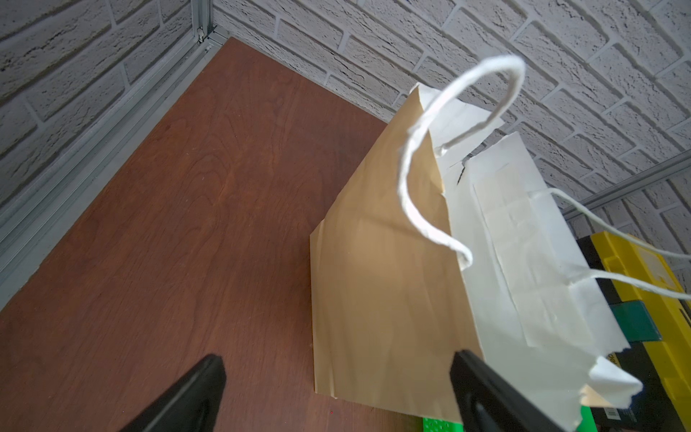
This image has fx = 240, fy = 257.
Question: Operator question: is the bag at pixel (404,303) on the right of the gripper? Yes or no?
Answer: yes

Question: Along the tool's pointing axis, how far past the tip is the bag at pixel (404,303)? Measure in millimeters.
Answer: ~64 millimeters

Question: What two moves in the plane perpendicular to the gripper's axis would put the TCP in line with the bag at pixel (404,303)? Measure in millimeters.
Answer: right 44 millimeters, down 37 millimeters

